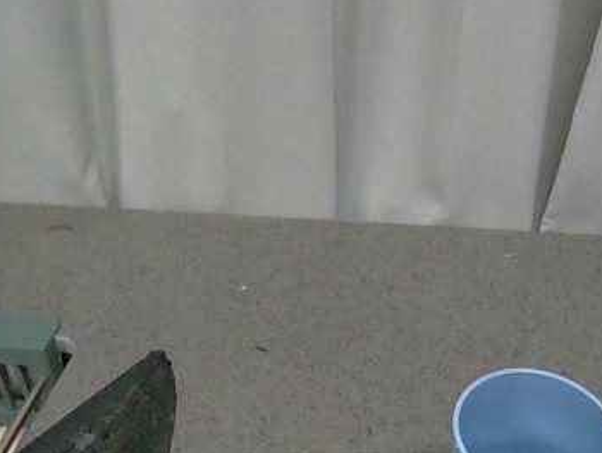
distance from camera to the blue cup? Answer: approximately 37.0 cm
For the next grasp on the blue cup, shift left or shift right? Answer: right
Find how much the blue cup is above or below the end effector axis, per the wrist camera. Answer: down 20.6 cm
